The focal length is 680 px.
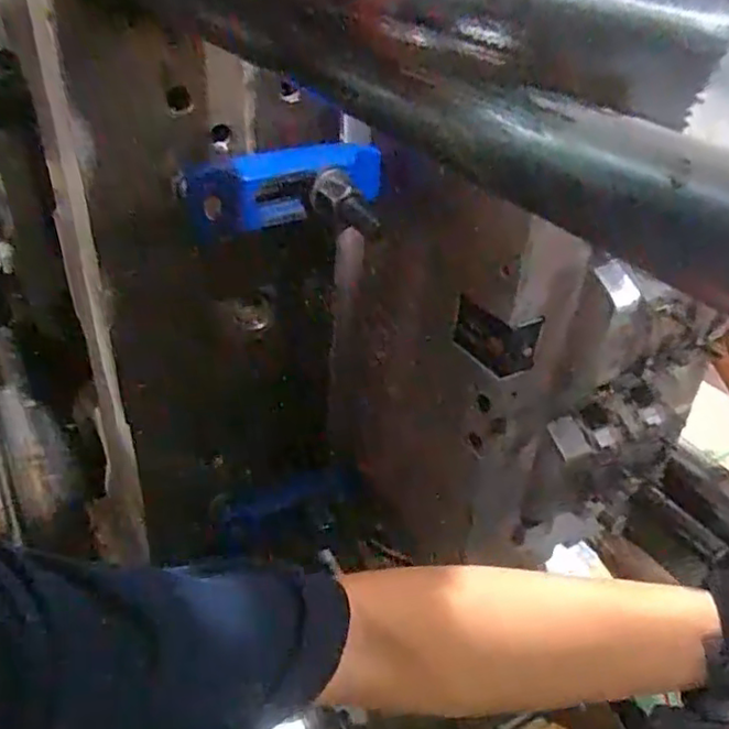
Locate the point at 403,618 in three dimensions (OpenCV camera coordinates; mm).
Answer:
(20, 128, 345)

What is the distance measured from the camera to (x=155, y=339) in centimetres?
54.0

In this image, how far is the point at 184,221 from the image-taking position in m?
0.458

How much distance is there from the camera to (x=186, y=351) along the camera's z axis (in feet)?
1.796

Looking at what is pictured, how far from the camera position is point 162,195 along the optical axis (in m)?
0.441

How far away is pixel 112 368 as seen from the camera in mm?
546

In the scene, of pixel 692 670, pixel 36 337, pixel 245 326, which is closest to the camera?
pixel 692 670

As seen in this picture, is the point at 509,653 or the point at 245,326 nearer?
the point at 509,653

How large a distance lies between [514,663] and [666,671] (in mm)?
73

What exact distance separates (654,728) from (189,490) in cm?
113.6

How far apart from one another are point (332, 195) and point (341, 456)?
0.779 ft

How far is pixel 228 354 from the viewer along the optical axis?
548mm

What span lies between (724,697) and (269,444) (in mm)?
1118

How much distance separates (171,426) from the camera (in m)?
0.578

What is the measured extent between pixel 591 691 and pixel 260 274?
0.340m

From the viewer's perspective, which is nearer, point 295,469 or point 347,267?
point 347,267

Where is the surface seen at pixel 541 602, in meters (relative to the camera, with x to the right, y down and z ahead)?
(0.090, 0.122, 0.348)

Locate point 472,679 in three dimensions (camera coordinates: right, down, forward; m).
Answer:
(0.054, 0.156, 0.338)

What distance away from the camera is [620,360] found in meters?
0.432

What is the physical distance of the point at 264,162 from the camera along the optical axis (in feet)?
1.343

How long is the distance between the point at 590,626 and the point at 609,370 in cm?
16.7

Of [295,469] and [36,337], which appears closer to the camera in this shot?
[295,469]

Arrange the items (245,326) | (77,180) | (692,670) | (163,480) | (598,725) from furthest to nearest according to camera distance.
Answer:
(598,725) > (163,480) > (245,326) > (77,180) > (692,670)
